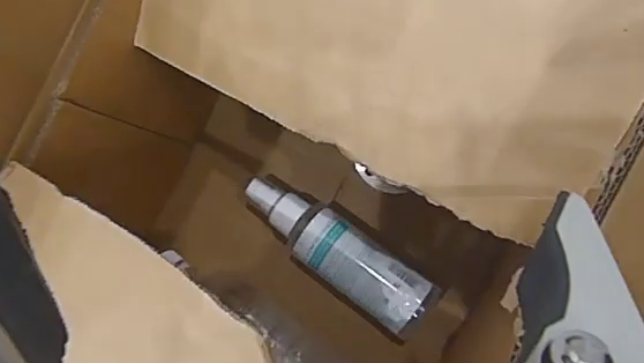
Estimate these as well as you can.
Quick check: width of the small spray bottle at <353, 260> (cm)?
3.9
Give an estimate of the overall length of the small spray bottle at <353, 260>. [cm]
13.6
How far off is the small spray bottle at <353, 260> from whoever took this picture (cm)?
33.5
